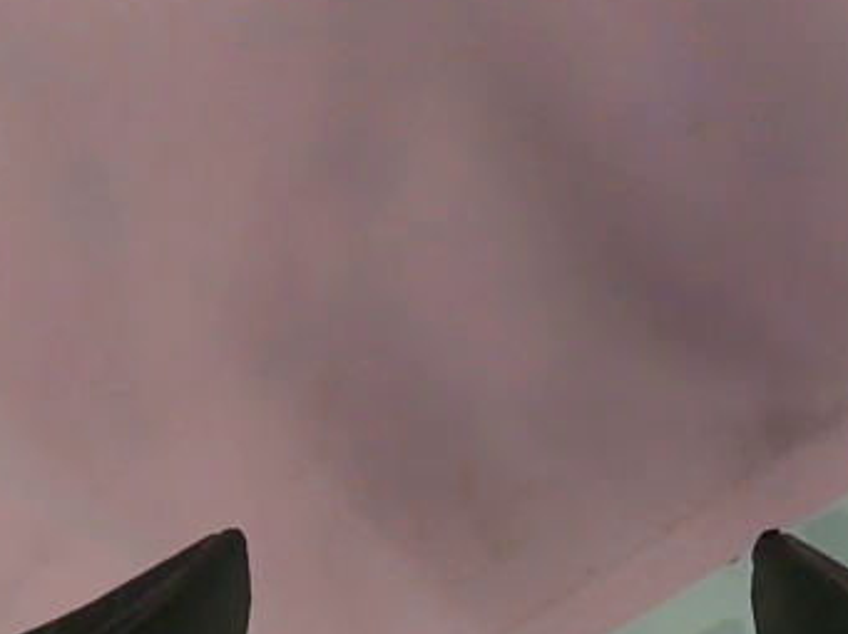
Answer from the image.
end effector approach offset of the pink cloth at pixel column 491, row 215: 3.9 centimeters.
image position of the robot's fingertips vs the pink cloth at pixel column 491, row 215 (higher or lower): Lower.
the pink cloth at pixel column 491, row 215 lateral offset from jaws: Left 0.1 centimeters.
